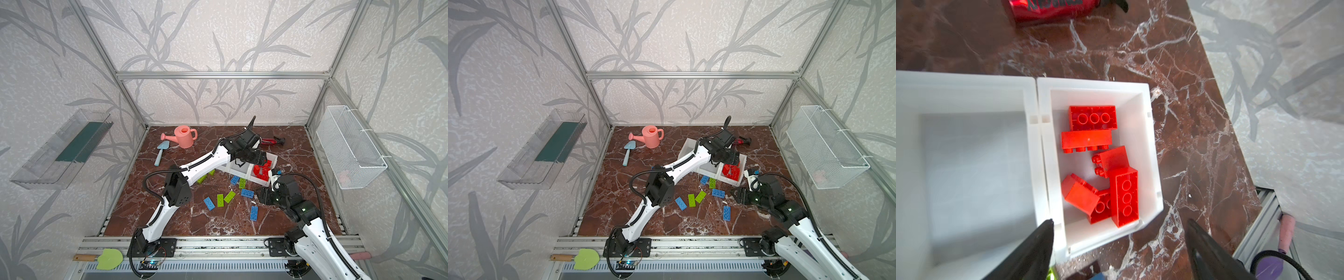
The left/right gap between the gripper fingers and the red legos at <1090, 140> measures 3.4 cm left.
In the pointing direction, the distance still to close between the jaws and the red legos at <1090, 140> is 11.6 cm.
